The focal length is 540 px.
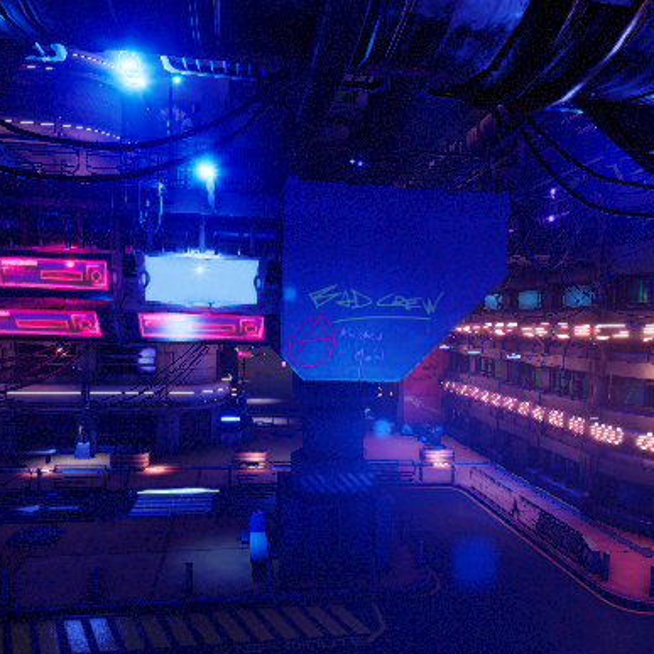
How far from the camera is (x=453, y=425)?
4462cm

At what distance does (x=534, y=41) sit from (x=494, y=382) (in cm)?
3606

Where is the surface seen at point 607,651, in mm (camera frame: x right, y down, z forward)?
(8201, 9519, 15298)

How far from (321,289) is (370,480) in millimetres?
7934

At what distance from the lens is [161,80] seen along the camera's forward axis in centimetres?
4664

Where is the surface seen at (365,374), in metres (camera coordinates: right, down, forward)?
(1.24, 1.56, 17.06)

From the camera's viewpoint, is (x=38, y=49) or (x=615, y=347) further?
(x=615, y=347)

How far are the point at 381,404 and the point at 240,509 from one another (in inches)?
954

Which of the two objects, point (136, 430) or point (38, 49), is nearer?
point (38, 49)

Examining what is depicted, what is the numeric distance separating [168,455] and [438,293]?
82.5 ft

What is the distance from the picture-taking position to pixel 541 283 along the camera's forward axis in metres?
31.1

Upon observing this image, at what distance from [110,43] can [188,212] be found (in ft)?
47.2

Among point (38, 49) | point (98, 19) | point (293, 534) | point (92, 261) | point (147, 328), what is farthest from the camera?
point (293, 534)

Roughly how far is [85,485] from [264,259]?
20.0 meters

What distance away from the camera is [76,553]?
67.4 ft

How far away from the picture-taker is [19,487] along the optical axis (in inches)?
1116

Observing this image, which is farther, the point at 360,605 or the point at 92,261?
the point at 360,605

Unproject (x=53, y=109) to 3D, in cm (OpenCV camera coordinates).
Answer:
(-1876, -1481, 3800)

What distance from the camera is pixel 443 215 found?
17.4 meters

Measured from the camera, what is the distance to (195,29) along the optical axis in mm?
2213

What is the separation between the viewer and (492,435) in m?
36.9

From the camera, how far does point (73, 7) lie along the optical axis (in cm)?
210

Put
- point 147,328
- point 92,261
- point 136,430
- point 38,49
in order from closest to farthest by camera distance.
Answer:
1. point 38,49
2. point 92,261
3. point 147,328
4. point 136,430
